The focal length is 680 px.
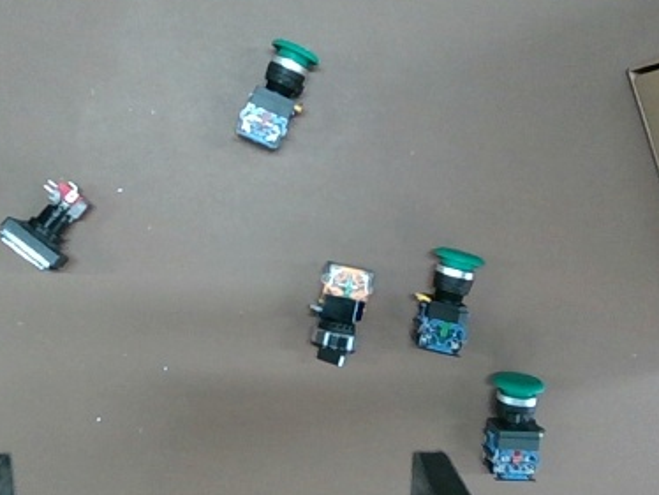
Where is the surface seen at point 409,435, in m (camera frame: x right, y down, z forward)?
(0.062, 0.150, 0.555)

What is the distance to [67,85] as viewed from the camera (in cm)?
50.7

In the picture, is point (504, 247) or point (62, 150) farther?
point (504, 247)

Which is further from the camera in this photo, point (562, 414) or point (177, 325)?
point (562, 414)

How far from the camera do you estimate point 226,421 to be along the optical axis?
1.771 feet

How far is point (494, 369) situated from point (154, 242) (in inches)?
11.27

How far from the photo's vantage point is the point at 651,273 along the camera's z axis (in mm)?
563

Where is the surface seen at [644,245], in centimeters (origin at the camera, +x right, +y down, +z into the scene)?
(24.5, -0.2, 56.1)

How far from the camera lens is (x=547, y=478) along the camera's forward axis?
56.8 cm

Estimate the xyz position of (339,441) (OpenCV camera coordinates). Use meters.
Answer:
(0.007, 0.154, 0.550)

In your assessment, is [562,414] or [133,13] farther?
[562,414]

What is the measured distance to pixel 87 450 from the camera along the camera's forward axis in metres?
0.531

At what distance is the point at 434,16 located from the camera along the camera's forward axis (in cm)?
53.1

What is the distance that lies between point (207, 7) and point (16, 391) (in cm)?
33.8

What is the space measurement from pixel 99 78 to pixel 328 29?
0.594 feet

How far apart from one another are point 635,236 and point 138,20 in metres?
0.423

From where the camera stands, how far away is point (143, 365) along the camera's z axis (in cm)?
53.0

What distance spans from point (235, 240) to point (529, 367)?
0.831ft

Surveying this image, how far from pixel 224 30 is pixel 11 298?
0.880 feet

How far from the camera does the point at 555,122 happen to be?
547 millimetres

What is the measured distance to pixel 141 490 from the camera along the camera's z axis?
1.765 feet
